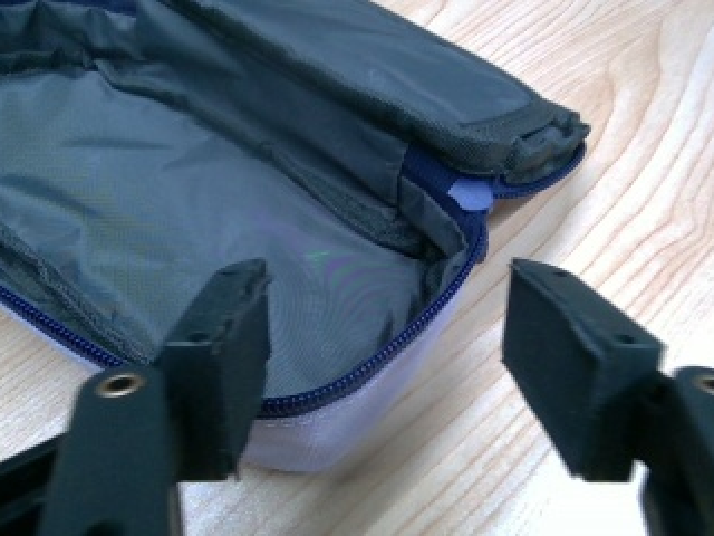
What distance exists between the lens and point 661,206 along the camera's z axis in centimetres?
19.4

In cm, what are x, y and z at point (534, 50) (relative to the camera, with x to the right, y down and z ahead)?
(9.0, -11.1, 24.8)

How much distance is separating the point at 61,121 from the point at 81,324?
100 millimetres

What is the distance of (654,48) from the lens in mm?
250

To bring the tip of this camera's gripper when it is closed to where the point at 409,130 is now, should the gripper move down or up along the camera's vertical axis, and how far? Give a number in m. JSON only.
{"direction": "up", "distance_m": 0.051}

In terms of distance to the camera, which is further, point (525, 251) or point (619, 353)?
point (525, 251)

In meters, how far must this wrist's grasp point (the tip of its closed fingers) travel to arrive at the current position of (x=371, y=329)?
0.043

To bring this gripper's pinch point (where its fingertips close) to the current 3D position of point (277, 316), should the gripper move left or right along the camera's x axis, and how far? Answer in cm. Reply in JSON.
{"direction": "left", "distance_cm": 3.2}

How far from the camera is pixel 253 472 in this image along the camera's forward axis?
0.454ft

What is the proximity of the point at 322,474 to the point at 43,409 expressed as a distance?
8.9 centimetres

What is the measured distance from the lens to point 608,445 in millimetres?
74

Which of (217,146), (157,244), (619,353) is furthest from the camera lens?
(217,146)

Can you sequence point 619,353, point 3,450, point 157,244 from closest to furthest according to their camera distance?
point 619,353 < point 3,450 < point 157,244

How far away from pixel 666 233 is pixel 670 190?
2.3 centimetres

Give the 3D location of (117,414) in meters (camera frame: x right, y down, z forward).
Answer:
(-0.031, 0.019, 0.062)

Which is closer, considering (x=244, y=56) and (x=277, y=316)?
(x=277, y=316)

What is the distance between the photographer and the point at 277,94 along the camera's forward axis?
0.586 feet

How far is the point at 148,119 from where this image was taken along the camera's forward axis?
205 millimetres

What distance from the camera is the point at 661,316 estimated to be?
6.63 inches

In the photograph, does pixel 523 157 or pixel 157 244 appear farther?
pixel 157 244

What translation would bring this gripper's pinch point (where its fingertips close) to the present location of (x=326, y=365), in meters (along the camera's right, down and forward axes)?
(-0.015, 0.022, 0.035)

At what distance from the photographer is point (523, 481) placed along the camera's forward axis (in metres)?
0.139

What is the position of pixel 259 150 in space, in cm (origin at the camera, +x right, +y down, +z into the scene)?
(-3.9, -4.7, 19.4)

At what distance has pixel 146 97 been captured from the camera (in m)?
0.212

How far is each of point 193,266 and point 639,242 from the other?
165 millimetres

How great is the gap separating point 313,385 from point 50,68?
19.7 centimetres

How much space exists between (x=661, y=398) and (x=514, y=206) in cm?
13.3
